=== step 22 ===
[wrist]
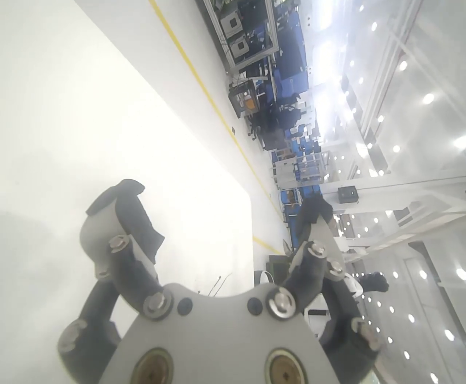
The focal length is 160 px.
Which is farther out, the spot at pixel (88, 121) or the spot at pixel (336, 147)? The spot at pixel (336, 147)
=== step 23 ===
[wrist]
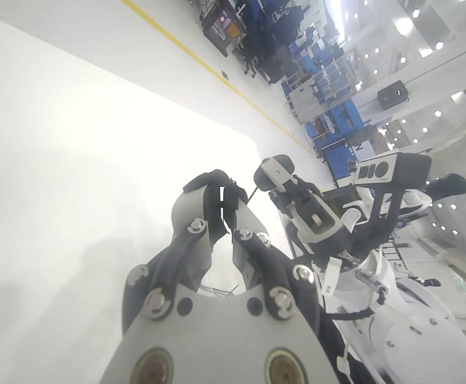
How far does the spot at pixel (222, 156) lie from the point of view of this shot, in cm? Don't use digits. Forty-nine centimetres
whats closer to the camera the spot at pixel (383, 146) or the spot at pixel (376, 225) The spot at pixel (376, 225)
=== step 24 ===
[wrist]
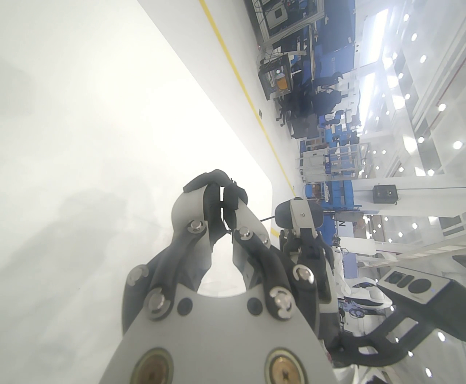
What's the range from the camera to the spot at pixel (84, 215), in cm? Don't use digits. Seventeen centimetres
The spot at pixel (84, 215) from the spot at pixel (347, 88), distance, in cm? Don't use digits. Four hundred sixty-three centimetres
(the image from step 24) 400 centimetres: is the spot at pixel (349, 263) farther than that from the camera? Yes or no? Yes
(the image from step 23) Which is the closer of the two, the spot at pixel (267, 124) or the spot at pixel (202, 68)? The spot at pixel (202, 68)
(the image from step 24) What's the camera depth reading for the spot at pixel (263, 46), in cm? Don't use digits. Two hundred fifty-eight centimetres
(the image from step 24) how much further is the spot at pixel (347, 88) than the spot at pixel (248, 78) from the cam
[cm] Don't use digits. One hundred twelve centimetres
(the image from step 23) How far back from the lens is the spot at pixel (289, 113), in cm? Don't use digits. Four hundred sixty-nine centimetres
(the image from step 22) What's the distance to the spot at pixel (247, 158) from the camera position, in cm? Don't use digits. Three hundred twenty-three centimetres
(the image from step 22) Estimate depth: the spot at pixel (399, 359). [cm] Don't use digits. Five hundred sixty-nine centimetres
